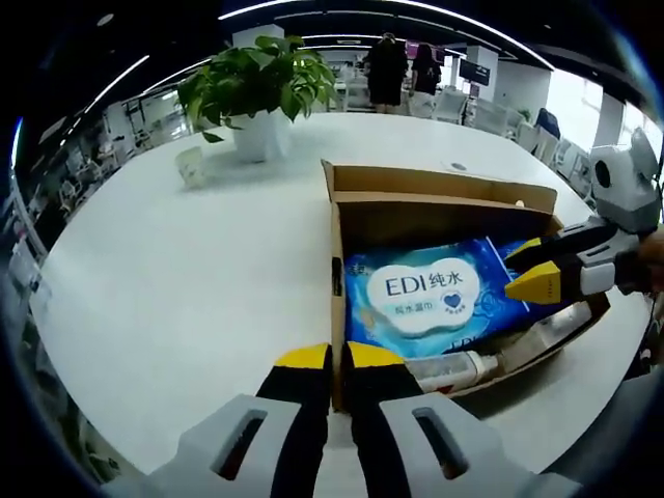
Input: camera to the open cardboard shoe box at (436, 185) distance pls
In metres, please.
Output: 0.325 m
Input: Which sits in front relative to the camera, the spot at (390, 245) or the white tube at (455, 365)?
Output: the white tube at (455, 365)
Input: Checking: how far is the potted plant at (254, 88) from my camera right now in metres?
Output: 0.308 m
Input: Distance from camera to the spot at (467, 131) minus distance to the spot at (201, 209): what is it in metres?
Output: 0.449 m
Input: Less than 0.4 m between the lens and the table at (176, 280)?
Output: yes
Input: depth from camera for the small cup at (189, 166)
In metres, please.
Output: 0.372 m
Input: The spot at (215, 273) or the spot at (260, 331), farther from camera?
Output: the spot at (215, 273)
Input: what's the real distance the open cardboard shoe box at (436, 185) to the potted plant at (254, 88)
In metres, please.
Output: 0.372 m
